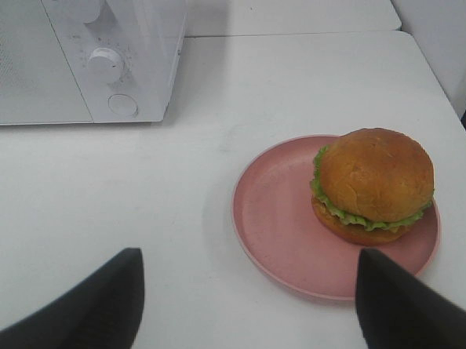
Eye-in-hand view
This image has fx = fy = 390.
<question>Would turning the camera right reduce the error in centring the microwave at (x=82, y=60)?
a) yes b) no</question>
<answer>b</answer>
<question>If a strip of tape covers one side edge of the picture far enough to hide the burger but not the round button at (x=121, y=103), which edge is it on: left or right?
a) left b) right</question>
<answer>b</answer>
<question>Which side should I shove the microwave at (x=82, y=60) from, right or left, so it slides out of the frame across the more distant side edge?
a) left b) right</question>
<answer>a</answer>
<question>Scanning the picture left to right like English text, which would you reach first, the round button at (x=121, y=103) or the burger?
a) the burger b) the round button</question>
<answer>b</answer>
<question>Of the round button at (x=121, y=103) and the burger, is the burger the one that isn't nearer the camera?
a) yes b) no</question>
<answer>b</answer>
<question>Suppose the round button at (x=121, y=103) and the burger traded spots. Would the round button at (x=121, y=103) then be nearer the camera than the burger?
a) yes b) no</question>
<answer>a</answer>
